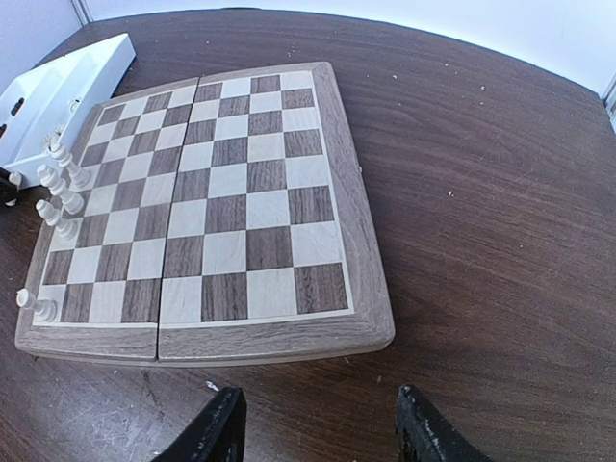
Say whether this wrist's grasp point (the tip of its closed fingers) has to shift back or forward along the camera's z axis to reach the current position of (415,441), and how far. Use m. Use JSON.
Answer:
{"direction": "back", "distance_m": 0.022}

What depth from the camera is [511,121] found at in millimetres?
307

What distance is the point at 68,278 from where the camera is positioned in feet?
0.657

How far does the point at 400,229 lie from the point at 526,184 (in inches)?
5.67

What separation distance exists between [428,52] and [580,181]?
25.7 cm

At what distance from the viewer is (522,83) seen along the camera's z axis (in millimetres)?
351

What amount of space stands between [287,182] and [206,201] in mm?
61

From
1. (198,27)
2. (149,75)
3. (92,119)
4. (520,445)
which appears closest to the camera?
(520,445)

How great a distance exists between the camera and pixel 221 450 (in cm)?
7.0

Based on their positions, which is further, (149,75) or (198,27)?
(198,27)

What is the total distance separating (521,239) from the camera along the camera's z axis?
0.762 feet

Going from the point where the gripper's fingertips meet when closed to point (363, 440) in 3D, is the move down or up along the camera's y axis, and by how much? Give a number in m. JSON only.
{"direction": "down", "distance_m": 0.073}

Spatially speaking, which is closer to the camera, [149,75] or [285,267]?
[285,267]

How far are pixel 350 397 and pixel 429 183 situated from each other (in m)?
0.181

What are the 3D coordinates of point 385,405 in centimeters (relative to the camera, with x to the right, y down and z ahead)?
(4.5, 10.9, 17.8)

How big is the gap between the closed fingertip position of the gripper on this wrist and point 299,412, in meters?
0.104

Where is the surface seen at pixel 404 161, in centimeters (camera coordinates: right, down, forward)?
(8.1, -5.9, 27.7)

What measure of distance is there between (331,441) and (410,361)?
71 mm

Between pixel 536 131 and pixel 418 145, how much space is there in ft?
0.530

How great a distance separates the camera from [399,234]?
23.9 cm

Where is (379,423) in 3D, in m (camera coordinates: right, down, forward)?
(0.041, 0.119, 0.172)

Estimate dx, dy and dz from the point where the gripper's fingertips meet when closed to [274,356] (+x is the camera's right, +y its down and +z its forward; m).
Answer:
(-0.023, 0.019, 0.083)

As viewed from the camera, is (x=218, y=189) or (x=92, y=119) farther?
(x=92, y=119)

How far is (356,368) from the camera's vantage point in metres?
0.191

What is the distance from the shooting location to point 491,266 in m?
0.222

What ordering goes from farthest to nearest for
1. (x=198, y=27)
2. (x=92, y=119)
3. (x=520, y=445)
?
(x=198, y=27) → (x=92, y=119) → (x=520, y=445)

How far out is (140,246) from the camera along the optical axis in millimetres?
212
